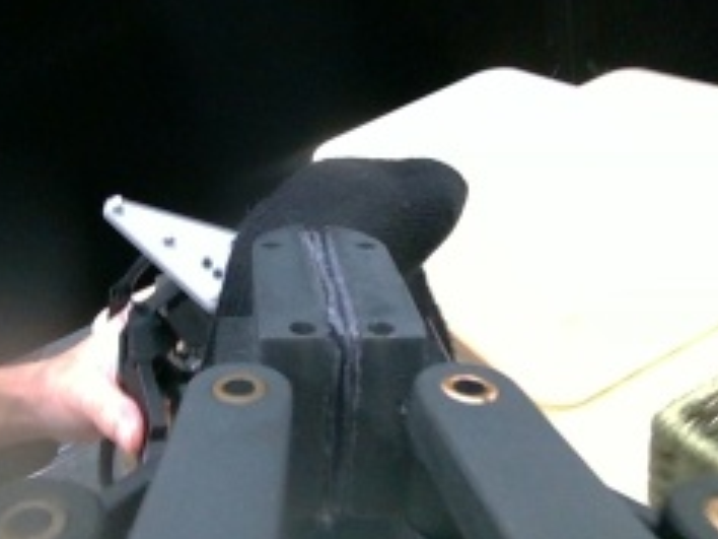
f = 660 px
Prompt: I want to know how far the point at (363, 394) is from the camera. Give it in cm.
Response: 8.3 centimeters.

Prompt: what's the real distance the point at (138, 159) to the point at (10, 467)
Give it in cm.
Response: 98.2 centimeters.

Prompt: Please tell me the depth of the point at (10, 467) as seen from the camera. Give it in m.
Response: 0.402 meters.

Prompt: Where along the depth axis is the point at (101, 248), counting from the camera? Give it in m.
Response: 1.338 meters.

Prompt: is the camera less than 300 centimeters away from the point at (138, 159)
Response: Yes.

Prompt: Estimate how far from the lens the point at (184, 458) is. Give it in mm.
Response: 59 millimeters.

